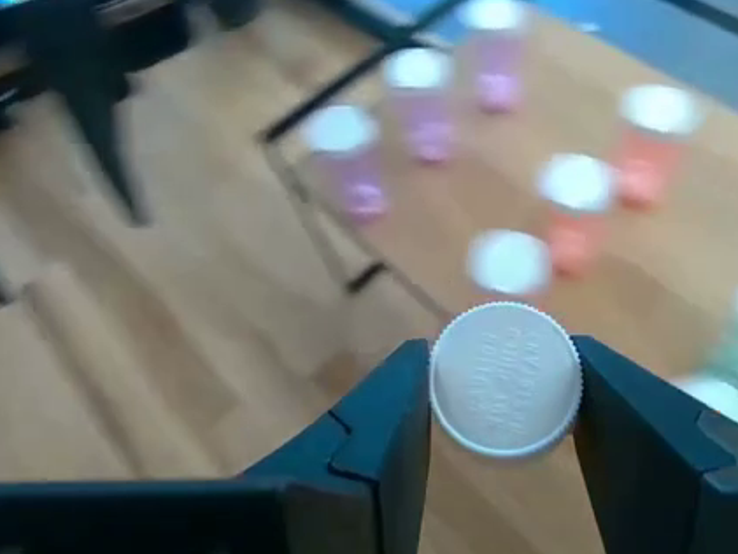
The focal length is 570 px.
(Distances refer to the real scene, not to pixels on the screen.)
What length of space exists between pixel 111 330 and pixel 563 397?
459 mm

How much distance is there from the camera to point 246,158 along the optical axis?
0.547 metres

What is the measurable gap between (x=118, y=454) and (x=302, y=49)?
1.359 ft

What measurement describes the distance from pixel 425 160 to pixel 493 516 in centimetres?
23.1

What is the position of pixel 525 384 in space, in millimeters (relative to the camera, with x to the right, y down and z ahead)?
(26, 18, 94)

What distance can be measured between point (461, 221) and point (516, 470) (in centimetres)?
18.4

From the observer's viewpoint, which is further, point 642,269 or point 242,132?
point 242,132

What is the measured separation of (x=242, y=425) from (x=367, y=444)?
0.381 m

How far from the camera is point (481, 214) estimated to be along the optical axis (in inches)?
11.52

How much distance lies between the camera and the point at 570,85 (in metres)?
0.322

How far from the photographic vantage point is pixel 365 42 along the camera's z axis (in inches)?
23.23

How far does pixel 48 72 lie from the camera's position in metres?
0.214

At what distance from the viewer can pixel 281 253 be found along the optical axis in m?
0.488

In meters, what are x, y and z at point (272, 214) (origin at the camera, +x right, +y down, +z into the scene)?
(-0.081, -0.054, 0.509)

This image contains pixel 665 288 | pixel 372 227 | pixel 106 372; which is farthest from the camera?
pixel 106 372

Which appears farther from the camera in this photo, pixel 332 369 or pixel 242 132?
pixel 242 132

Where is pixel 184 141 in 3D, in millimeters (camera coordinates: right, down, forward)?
(-174, -131, 573)

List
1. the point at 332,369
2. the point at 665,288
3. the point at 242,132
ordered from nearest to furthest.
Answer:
the point at 665,288, the point at 332,369, the point at 242,132

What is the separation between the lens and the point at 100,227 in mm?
542

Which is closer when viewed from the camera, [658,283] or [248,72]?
[658,283]

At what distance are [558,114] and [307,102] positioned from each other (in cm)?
14.0

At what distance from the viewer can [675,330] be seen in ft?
0.794

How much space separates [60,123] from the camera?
61.9cm
